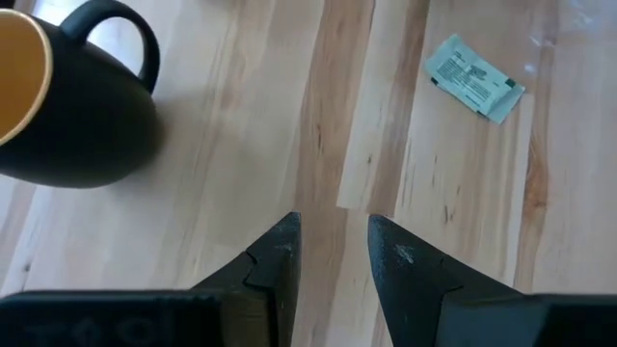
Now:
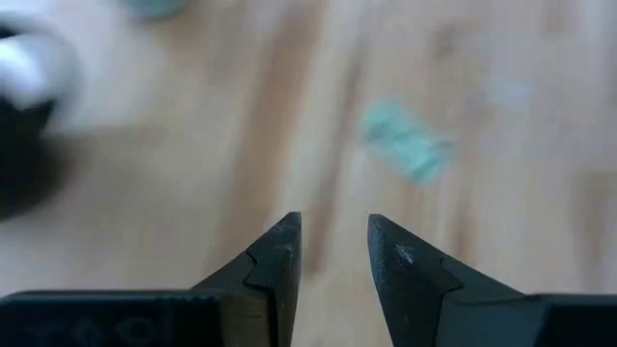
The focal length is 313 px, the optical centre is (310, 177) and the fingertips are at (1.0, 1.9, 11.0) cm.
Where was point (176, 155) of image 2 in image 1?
[254, 114]
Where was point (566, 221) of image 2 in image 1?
out of view
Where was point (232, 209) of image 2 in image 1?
[305, 159]
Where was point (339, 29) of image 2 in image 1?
out of view
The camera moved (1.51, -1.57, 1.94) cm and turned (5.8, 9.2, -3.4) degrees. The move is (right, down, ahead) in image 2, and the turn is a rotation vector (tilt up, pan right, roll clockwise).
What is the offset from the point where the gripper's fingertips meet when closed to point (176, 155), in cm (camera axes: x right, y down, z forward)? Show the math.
In image 1: (254, 114)
Lens distortion: small
With the camera's turn undone = (254, 114) rotated by (-5.8, -9.2, 3.4) degrees = (205, 140)
Shift in x = 205 - 176 = 29 px
Pixels from centre = 205 - 310 = -105 px
Depth = (focal length * move right - pixels from centre * move ahead) / shift = (313 * 1.51 - (-105) * 1.94) / 29 = (472.63 - (-203.7)) / 29 = 676.33 / 29 = 23.3 cm
Right of the camera = (x - centre x) * depth / focal length = (176 - 310) * 23.3 / 313 = -10.0 cm
Down from the camera = (y - centre y) * depth / focal length = (155 - 177) * 23.3 / 313 = -1.6 cm
Offset = (right, down, depth) - fingertips = (-10.0, -1.6, 23.3) - (1.0, 1.9, 11.0) = (-11.0, -3.5, 12.3) cm
Between the fingers? no
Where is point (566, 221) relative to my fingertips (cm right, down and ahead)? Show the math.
In image 1: out of view, so can't triangulate
Depth: about 23.5 cm
Right of the camera: about 19.4 cm
Down from the camera: about 3.4 cm
Offset = (right, down, depth) - fingertips = (19.4, 3.4, 23.5) - (1.0, 1.9, 11.0) = (18.4, 1.5, 12.5) cm
Between the fingers? no
